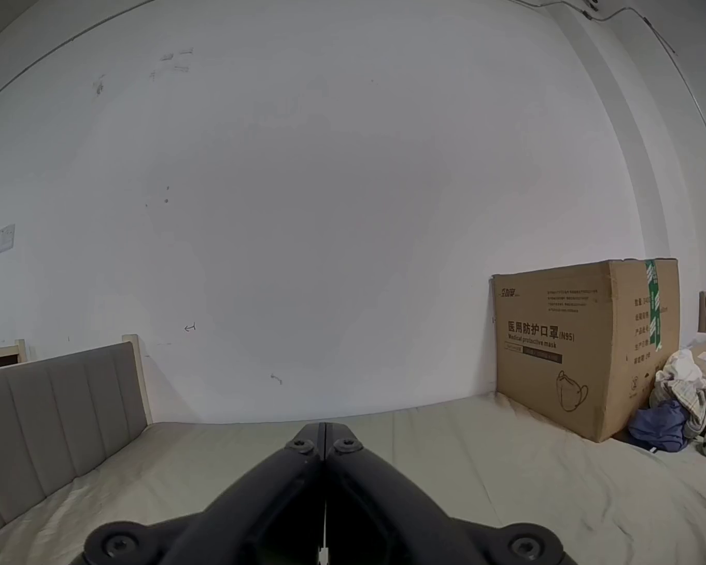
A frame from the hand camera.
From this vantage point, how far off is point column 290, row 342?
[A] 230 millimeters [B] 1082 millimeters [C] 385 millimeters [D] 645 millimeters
B
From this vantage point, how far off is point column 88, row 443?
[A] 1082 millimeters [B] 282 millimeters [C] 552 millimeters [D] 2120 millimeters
C
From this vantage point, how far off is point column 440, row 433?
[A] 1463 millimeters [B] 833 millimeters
B
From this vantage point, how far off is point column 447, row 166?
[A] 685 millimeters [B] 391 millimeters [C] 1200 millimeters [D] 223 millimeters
C
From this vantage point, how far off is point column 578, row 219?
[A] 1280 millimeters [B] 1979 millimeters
A
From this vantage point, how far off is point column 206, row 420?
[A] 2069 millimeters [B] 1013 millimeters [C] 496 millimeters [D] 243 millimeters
B
